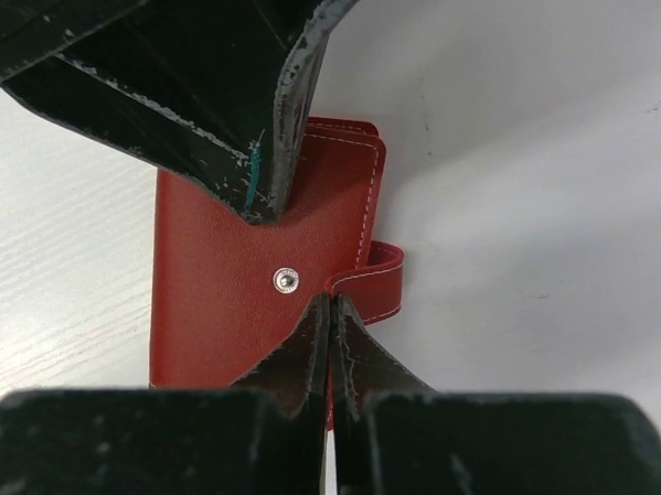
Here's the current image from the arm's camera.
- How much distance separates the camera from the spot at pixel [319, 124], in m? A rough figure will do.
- 0.16 m
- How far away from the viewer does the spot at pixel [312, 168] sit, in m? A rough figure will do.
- 0.15 m
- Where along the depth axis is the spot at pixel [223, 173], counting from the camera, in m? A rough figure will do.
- 0.13 m
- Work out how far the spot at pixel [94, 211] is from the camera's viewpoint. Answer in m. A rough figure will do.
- 0.18 m
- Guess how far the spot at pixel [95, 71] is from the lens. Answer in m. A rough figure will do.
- 0.09 m
